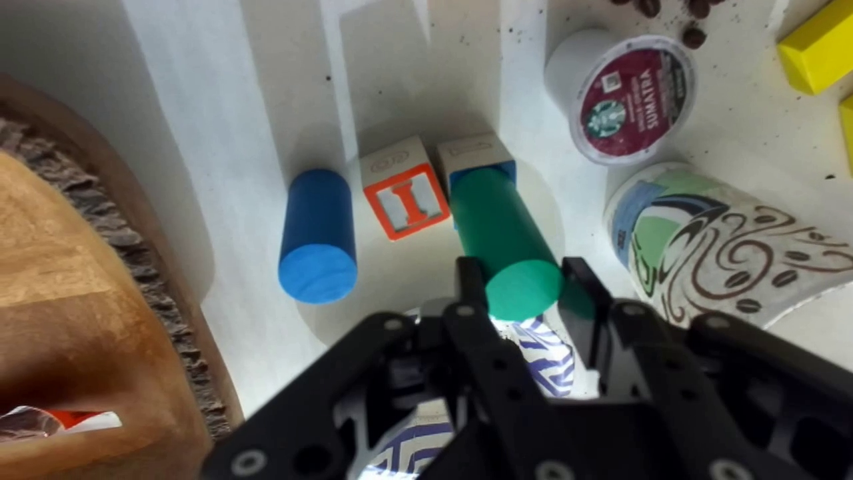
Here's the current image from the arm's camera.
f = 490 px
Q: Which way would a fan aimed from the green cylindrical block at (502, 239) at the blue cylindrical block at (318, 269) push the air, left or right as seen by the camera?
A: Left
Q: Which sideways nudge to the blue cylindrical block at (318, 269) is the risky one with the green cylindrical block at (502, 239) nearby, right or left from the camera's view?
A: Right
